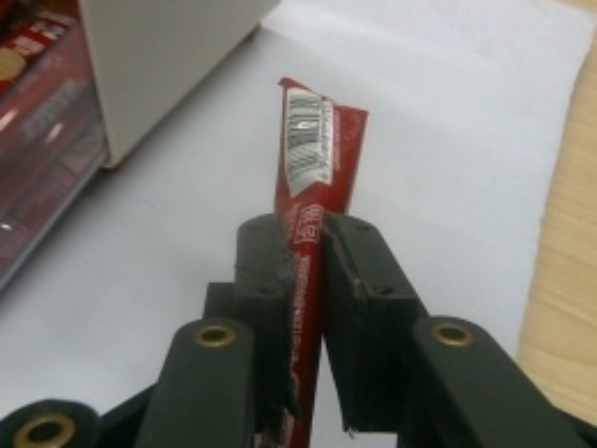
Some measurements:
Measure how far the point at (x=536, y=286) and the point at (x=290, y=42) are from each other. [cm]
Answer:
About 18.5 centimetres.
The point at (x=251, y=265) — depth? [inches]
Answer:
3.3 inches.
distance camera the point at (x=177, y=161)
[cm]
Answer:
Roughly 22.6 centimetres from the viewpoint.
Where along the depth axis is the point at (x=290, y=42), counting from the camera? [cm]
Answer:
Its depth is about 29.4 centimetres.
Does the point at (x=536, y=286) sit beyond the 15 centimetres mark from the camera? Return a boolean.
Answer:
True
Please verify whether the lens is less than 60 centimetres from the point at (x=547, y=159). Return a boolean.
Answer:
True
